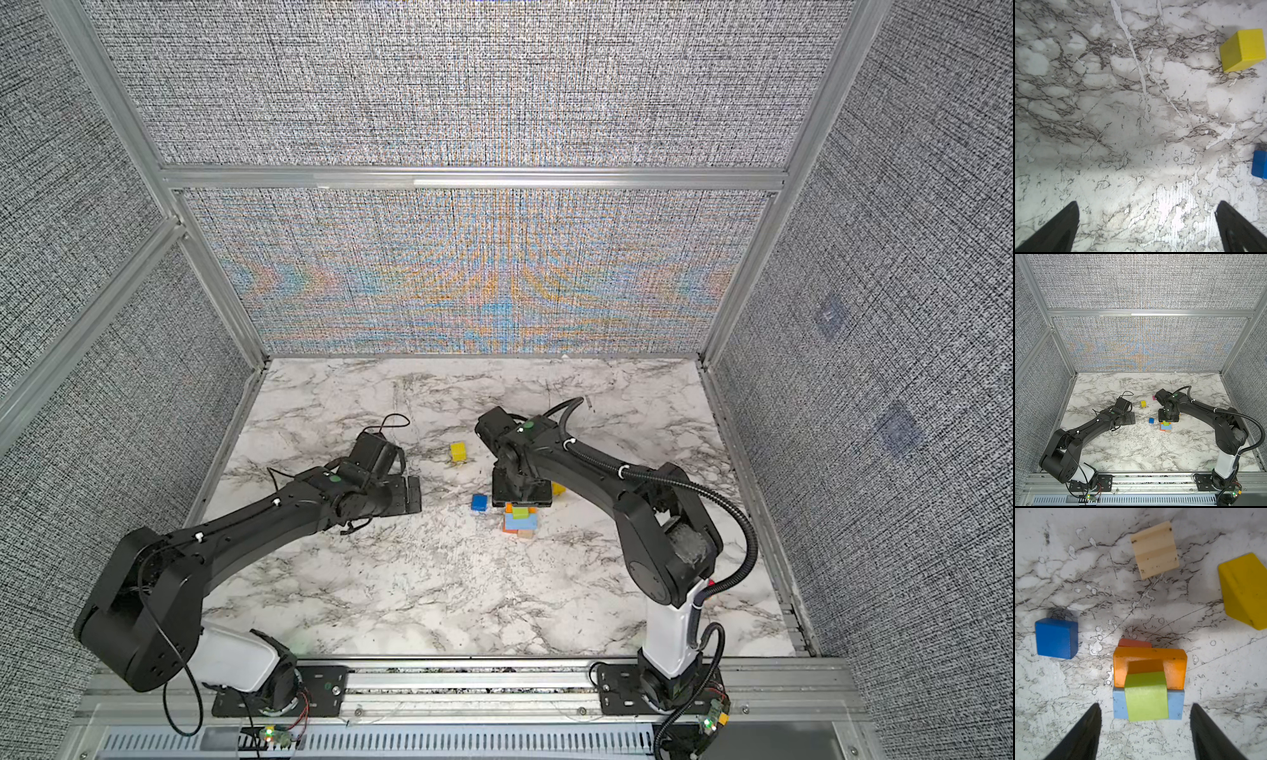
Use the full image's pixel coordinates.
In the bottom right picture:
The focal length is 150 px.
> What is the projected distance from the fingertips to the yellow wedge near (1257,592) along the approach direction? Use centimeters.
Looks like 4.1 centimeters.
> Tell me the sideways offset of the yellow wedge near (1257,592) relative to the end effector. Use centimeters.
Something like 7.9 centimeters to the right.
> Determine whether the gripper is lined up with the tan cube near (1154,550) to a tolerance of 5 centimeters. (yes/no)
no
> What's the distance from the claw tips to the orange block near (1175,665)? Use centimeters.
Looks like 4.0 centimeters.
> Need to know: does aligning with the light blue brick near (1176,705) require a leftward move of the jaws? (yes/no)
no
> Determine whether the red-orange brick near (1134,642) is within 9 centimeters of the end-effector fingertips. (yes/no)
yes
